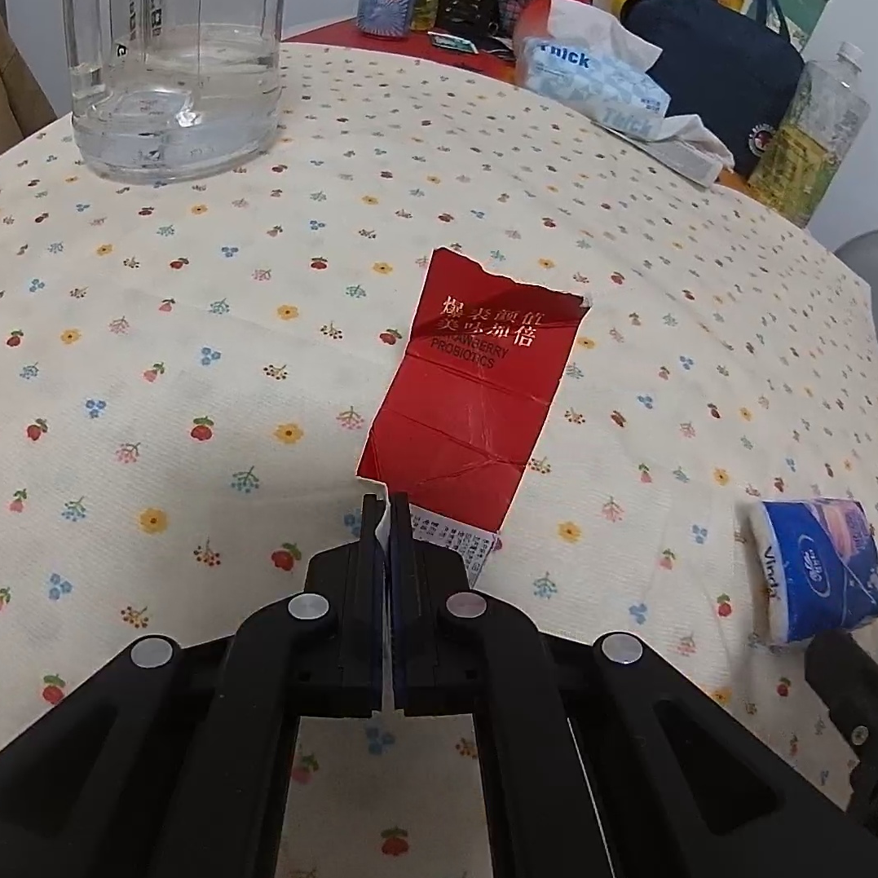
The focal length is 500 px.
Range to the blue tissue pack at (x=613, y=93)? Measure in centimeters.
Somewhere near 35.8 centimeters.

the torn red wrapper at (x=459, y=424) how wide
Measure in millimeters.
I'd put it at 45 millimeters.

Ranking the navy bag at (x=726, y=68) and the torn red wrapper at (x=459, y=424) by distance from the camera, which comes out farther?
That would be the navy bag.

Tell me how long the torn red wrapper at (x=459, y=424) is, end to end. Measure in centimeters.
Approximately 6.7 centimeters.

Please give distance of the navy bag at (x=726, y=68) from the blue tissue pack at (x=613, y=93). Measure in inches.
roughly 7.6 inches

